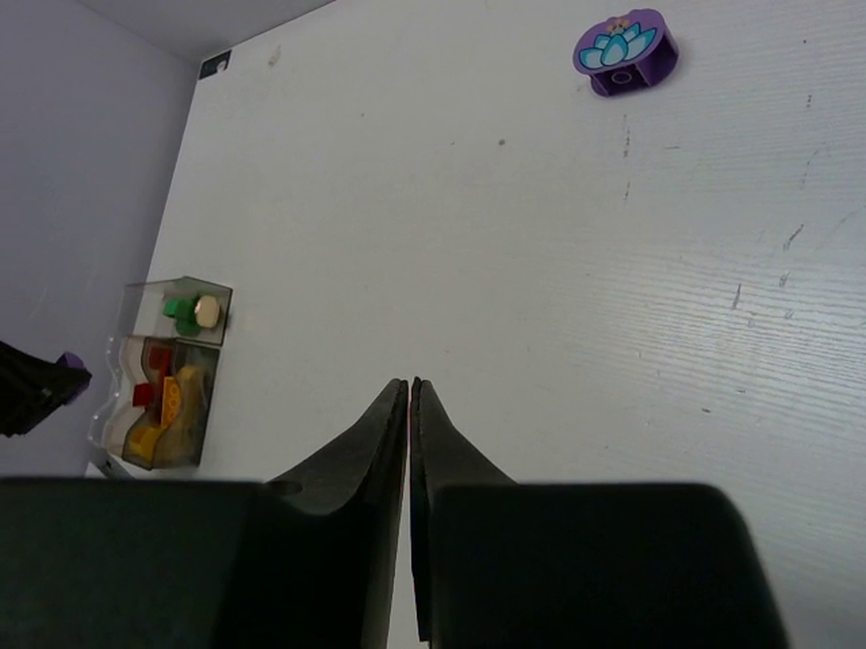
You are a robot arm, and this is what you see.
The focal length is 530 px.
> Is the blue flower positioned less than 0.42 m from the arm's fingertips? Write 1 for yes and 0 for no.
1
